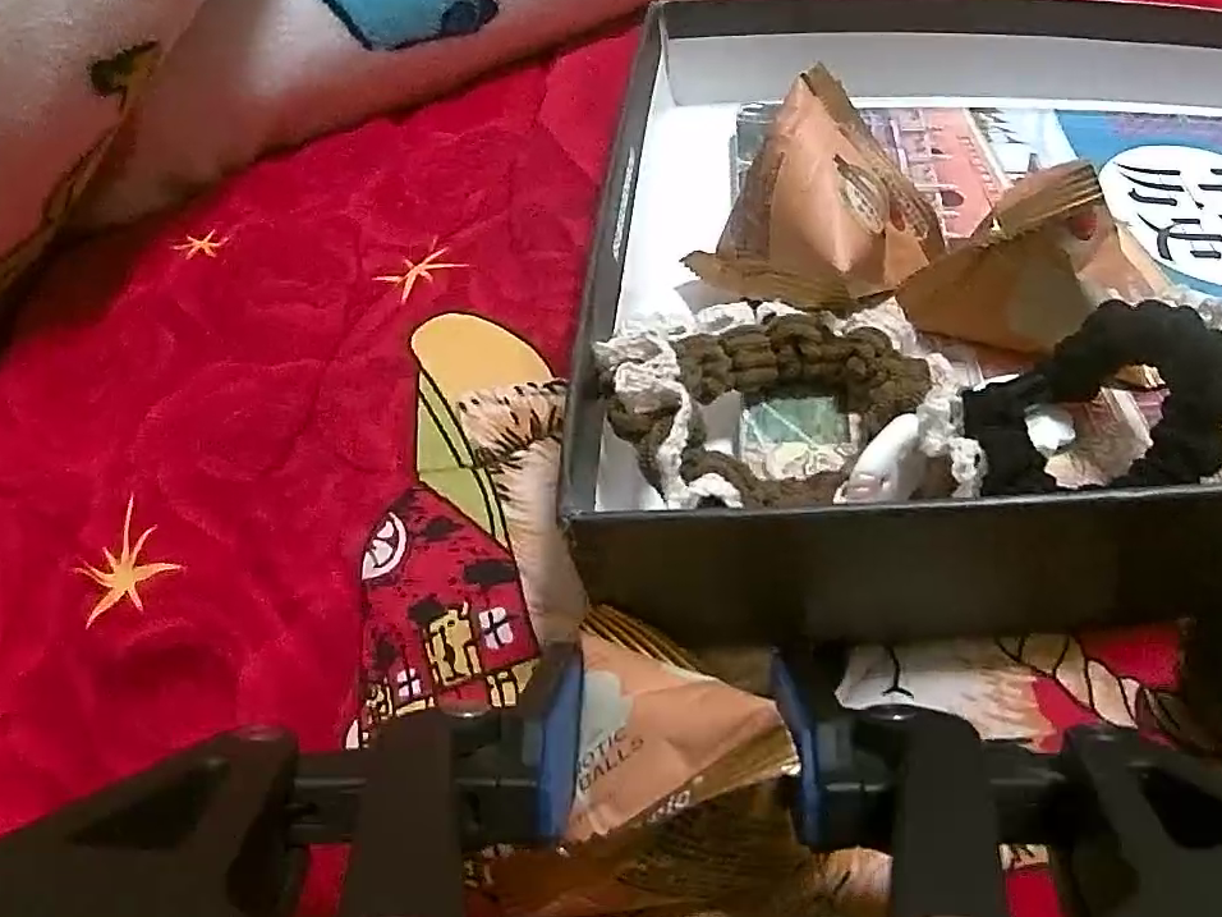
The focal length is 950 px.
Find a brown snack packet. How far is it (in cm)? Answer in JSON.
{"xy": [827, 223], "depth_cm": 20.4}
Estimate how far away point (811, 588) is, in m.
0.159
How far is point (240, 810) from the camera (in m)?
0.076
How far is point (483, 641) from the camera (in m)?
0.179
